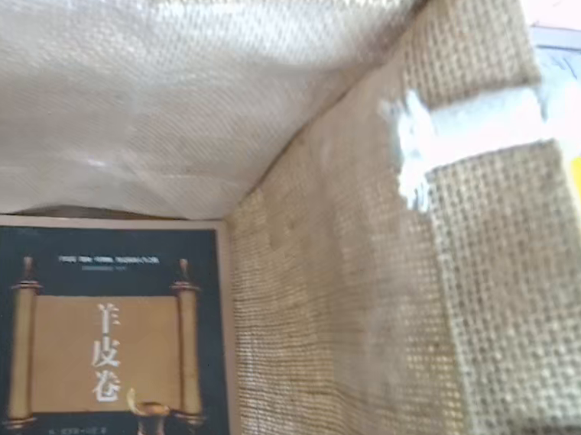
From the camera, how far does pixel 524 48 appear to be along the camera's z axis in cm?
13.0

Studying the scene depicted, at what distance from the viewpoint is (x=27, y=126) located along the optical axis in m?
0.181

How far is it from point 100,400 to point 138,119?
13.7 centimetres

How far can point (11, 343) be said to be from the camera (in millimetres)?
227

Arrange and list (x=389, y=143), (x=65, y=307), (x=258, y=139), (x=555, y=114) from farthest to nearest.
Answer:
(x=65, y=307)
(x=258, y=139)
(x=389, y=143)
(x=555, y=114)

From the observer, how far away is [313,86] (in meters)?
0.171

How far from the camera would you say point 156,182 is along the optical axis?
239 mm

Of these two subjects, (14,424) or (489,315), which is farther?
(14,424)

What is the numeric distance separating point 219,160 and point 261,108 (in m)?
0.046

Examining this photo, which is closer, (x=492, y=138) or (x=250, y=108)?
(x=492, y=138)

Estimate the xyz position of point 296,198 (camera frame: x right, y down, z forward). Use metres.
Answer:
(0.000, -0.007, 0.209)

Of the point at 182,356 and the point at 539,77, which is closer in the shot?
the point at 539,77

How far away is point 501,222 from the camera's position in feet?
0.432

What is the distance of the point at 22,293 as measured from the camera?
0.236m

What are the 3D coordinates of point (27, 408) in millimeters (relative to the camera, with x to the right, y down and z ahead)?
(-125, 87, 224)

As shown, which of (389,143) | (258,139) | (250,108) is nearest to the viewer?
(389,143)

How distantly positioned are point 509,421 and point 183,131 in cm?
13.0

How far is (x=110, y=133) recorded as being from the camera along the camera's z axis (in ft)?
0.630

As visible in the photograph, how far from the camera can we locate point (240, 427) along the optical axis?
0.849 feet

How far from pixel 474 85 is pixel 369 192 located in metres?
0.040

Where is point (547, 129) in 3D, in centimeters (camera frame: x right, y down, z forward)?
(5.2, -1.8, 12.9)

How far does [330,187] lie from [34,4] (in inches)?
4.27

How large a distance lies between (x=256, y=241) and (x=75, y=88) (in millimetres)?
115
